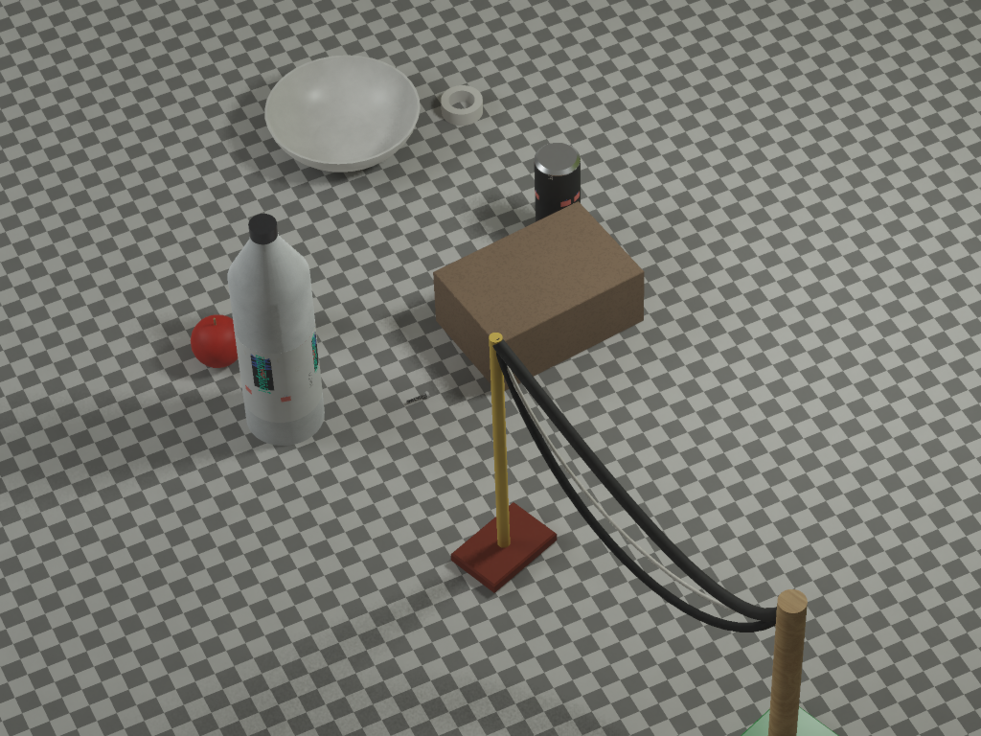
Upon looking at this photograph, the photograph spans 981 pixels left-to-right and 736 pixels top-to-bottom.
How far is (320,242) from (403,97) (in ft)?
0.763

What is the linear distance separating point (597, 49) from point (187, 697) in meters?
1.068

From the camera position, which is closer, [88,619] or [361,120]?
[88,619]

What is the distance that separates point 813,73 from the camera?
151.62 inches

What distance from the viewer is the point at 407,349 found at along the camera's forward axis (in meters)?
3.572

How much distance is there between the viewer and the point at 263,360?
3.377 m

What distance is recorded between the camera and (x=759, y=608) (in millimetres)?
3049

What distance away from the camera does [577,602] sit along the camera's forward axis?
3330mm

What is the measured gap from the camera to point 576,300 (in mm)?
3501

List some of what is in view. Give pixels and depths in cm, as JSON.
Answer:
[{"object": "bottle", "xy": [276, 337], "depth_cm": 334.8}, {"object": "bowl", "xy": [342, 112], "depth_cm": 382.2}]

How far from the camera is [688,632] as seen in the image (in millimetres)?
3300

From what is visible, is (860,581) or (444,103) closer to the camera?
(860,581)

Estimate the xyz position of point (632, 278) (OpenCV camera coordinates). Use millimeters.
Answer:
(160, -101, 3524)

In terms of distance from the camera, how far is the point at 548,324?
3.490 metres

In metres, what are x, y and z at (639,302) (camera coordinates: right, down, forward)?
(0.169, -0.075, 3.562)

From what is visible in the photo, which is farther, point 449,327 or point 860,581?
point 449,327

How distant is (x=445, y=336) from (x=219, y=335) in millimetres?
261

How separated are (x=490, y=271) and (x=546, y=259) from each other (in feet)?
0.218
